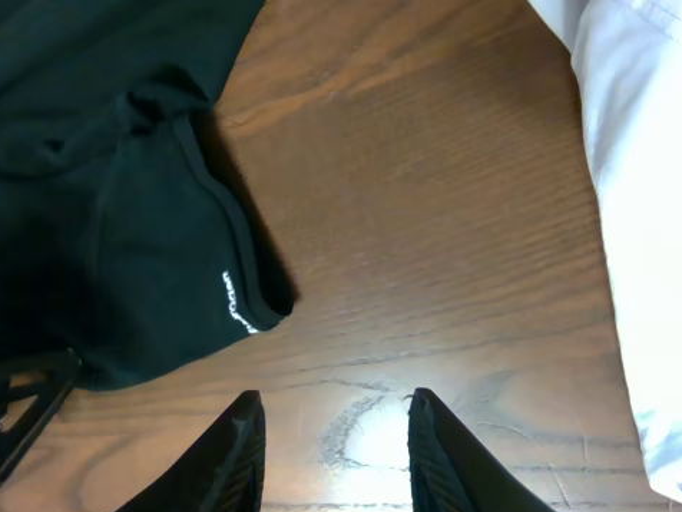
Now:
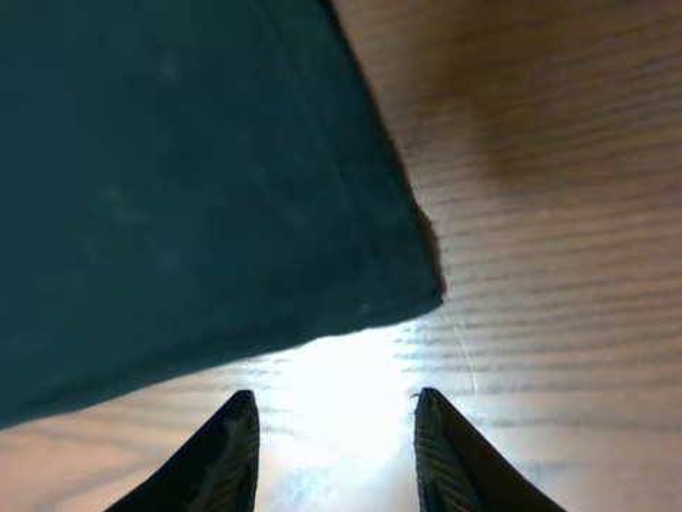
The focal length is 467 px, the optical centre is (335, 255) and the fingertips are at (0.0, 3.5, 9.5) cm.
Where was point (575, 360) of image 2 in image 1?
[497, 294]
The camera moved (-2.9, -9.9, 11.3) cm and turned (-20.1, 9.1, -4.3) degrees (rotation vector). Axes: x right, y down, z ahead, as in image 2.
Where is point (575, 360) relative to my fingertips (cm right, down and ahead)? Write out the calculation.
In image 1: (497, 294)
Lens distortion: small
With the camera's turn undone = (497, 294) rotated by (20.1, -9.1, 4.3) degrees = (423, 138)
Parallax in y = 138 − 360 = -222 px
Pixels from centre = 138 − 255 = -117 px
Depth = (focal length × move down − pixels from centre × move ahead) / parallax = (467 × (-9.9) − (-117) × 11.3) / (-222) = (-4623.3 − (-1322.1)) / (-222) = -3301.2 / (-222) = 14.9 cm
Right of the camera = (x − centre x) × depth / focal length = (575 − 335) × 14.9 / 467 = 7.7 cm
Down from the camera = (y − centre y) × depth / focal length = (360 − 255) × 14.9 / 467 = 3.4 cm
From the fingertips = (right, down, depth) − fingertips = (7.7, 3.4, 14.9) − (0.0, 3.5, 9.5) = (7.7, -0.1, 5.4) cm
Is that point where the fingertips would close? no
